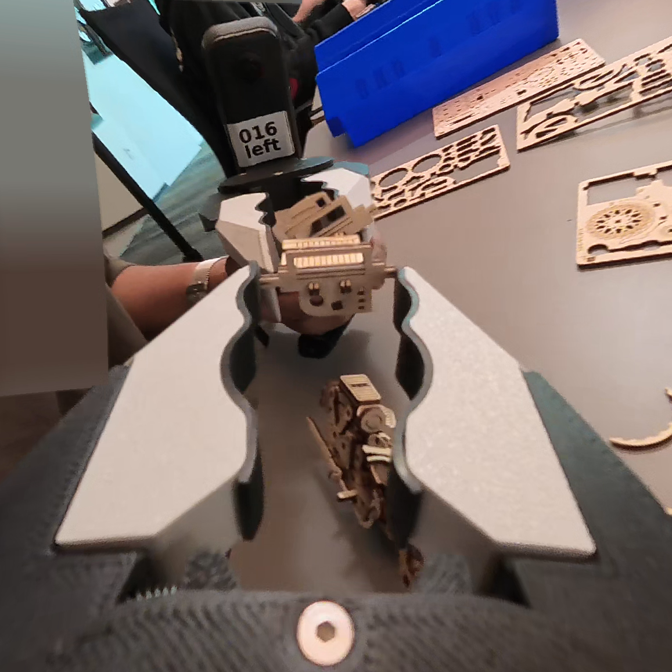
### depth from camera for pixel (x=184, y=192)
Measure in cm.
409.4 cm

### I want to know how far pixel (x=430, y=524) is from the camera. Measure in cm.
7.3 cm

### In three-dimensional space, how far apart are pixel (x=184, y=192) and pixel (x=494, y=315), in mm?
4276 mm

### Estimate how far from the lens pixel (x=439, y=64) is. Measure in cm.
53.1 cm

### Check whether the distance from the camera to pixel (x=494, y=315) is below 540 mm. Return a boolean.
true

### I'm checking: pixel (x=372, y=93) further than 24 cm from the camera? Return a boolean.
true

